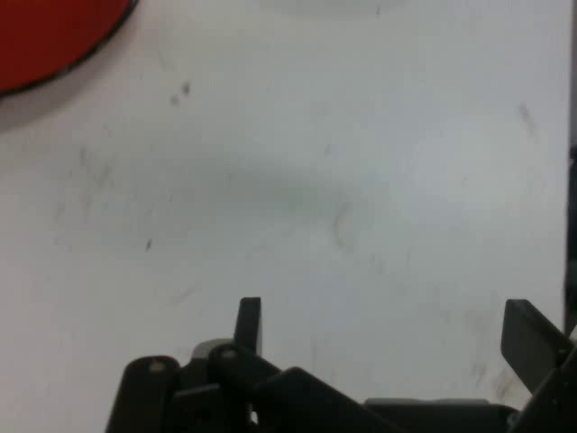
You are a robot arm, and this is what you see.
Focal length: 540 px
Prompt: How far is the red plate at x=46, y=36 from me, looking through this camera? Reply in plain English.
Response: 15.1 inches or so.

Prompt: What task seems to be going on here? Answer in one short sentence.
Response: You seem to be holding your open gripper over a table, perhaps about to handle something on it.

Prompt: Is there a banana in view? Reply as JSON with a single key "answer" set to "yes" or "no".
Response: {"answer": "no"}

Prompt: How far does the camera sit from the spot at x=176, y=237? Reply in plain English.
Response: It's about 14.5 inches away.

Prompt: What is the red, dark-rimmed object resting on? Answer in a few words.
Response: A scuffed white surface.

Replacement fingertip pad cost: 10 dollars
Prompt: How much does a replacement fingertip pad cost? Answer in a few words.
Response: 10 dollars

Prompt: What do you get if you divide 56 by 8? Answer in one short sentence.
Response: 56 divided by 8 is 7.

